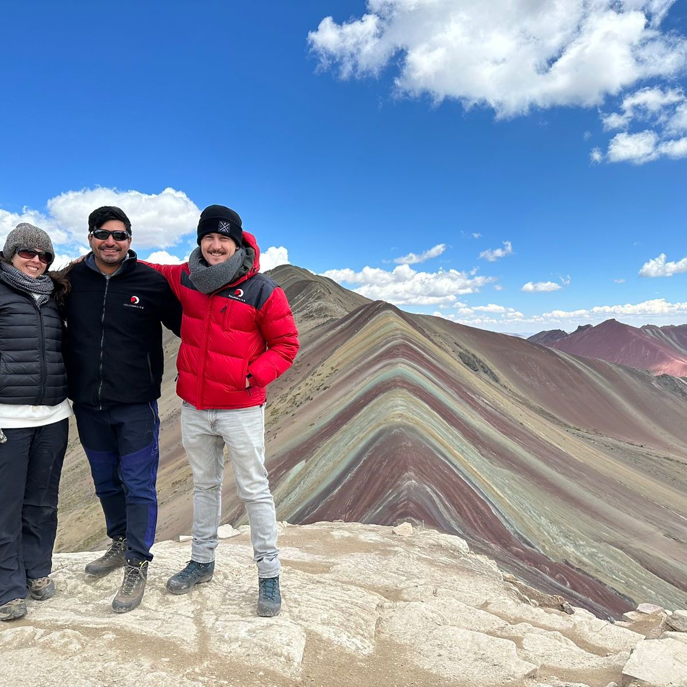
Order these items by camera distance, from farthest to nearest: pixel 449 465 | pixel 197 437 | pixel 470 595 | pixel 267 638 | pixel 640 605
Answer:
1. pixel 449 465
2. pixel 640 605
3. pixel 470 595
4. pixel 197 437
5. pixel 267 638

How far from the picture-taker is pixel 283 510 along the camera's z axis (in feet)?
32.8

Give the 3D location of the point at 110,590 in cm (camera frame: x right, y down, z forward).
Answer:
(-193, 205, 392)

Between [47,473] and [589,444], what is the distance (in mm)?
30654

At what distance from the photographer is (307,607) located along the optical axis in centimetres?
387

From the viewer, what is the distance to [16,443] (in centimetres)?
345

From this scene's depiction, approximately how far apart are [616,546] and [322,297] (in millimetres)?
48944

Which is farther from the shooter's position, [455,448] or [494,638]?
[455,448]

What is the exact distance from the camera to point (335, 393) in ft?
58.2

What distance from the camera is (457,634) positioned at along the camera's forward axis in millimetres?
3807

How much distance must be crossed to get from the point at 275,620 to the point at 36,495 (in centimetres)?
207

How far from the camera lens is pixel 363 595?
4.41 metres

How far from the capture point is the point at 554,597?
6051 mm

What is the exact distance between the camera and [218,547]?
19.8 feet

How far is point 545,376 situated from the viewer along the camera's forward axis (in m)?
50.1

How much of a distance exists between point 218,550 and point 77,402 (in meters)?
2.99

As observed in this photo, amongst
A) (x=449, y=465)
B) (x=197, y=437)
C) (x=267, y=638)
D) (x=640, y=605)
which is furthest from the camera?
(x=449, y=465)

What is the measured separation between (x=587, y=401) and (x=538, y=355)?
283 inches

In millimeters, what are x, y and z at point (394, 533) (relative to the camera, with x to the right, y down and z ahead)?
(764, 2862, 7145)

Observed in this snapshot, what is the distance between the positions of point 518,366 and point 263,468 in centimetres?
5006

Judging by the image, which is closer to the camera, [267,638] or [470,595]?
[267,638]

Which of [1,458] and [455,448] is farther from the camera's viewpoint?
[455,448]

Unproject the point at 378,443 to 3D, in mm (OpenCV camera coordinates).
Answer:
(787, 2234, 10594)
